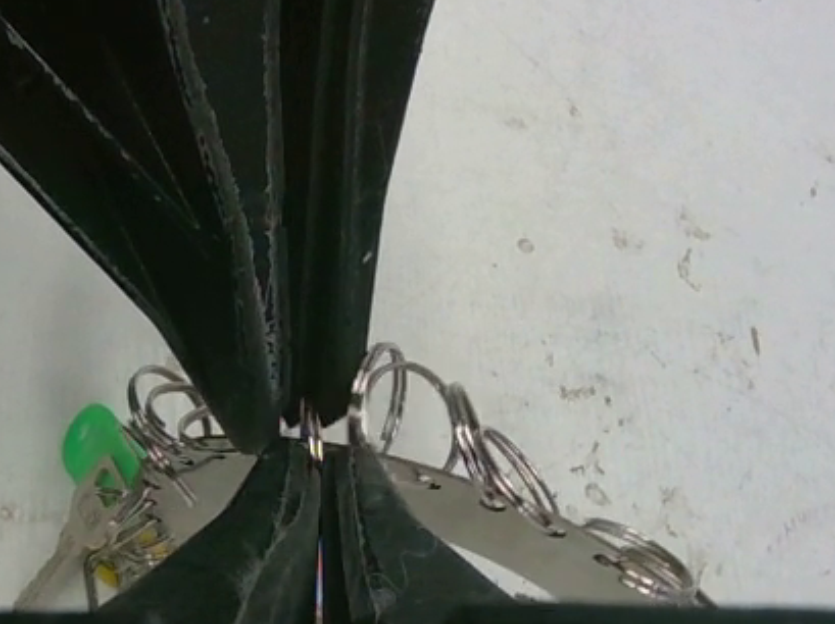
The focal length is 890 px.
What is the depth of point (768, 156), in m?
0.41
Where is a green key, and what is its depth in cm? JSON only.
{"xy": [92, 441], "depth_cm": 26.6}
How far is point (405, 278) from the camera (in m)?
0.33
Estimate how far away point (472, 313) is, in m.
0.33
